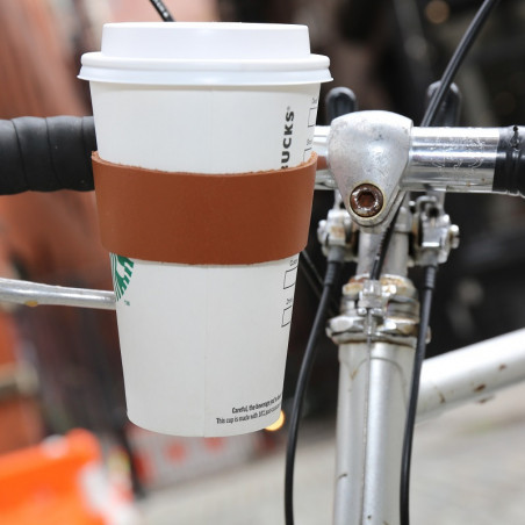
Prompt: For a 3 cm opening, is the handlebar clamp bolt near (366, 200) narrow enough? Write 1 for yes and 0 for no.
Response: 1

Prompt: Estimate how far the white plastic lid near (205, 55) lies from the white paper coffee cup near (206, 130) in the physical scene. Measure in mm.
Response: 27 mm

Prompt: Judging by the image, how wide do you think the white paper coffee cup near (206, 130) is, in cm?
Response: 7.7 cm

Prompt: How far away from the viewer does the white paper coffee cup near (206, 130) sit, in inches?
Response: 20.0 in

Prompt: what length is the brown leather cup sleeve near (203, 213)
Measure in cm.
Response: 7.8 cm

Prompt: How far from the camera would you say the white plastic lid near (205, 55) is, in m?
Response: 0.504 m

